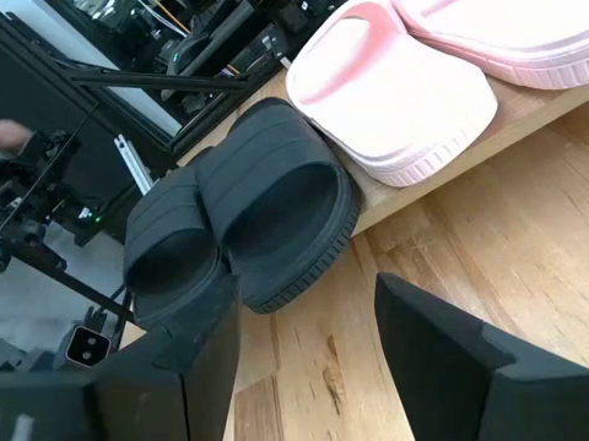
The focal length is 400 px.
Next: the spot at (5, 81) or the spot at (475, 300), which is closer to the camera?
The spot at (475, 300)
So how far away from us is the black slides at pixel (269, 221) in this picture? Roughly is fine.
24 centimeters
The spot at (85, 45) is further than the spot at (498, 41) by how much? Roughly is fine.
311 centimeters
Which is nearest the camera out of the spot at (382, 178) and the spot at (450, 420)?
The spot at (450, 420)
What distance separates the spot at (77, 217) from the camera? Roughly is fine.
84 centimeters
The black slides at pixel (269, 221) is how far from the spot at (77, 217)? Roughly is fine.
75 centimeters
